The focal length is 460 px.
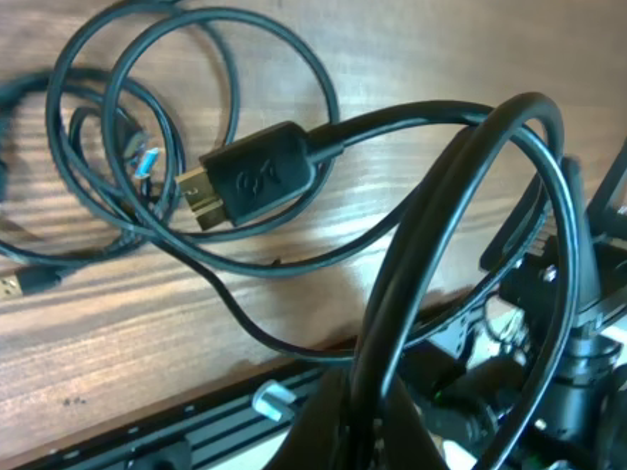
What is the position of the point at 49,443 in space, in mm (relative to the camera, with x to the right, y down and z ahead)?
(-174, 139, 325)

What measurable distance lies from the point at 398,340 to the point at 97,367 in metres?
0.304

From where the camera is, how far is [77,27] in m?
0.258

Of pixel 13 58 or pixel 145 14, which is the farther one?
pixel 145 14

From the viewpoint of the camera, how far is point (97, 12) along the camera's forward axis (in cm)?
26.0

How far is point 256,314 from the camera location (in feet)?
1.263

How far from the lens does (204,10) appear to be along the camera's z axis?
282mm

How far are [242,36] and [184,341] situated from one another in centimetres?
22.1

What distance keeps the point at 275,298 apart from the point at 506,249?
0.654ft

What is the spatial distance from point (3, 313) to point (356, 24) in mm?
301

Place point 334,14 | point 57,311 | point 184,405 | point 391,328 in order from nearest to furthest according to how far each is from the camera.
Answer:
point 391,328
point 57,311
point 334,14
point 184,405

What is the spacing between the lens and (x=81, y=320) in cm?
31.0

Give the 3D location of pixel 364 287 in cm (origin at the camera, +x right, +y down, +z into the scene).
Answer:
(5.0, 5.1, 44.3)

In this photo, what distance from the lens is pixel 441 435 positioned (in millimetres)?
386

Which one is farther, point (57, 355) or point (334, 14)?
point (334, 14)

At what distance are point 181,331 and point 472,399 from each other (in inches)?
9.19

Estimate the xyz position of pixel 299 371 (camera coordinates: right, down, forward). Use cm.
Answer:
(-1.1, 12.0, 41.2)

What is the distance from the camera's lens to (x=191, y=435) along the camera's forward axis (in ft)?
1.193

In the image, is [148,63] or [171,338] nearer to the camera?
[148,63]

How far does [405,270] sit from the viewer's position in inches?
3.05

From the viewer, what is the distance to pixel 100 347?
12.69 inches

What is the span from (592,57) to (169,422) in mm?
616

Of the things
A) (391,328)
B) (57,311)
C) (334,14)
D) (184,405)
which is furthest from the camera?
(184,405)
